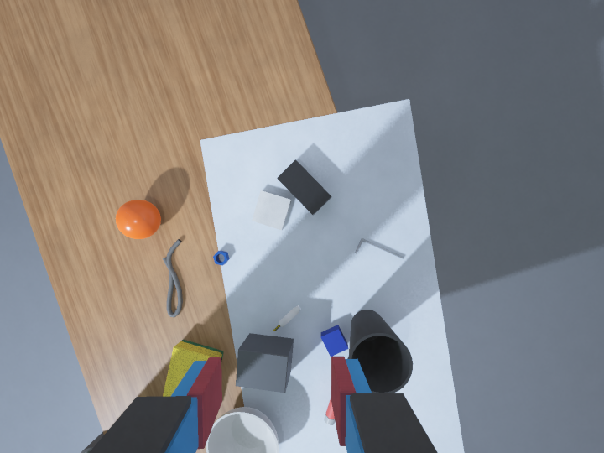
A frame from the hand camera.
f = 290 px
- Along the gripper's pointing direction, how far is the fingertip plane from the hex key? Give it in centimetres. Roughly is fine. Just the number.
= 26
- Relative to the gripper, where exactly is the point at (429,250): left/right, above/below, ahead/behind? Give it in centimetres. Roughly is fine.
= right: 20, up: 3, forward: 26
- Is the nut to your left, gripper-wise? (Y/N)
= Y
- Could you tell me how far to the left or right the block at pixel (264,362) is from the fingers? Give it in centimetres. Roughly is fine.
= left: 3
- What's the depth of the block at pixel (304,187) in this frame? Give it in centimetres. Roughly is fine. Just the number.
= 40
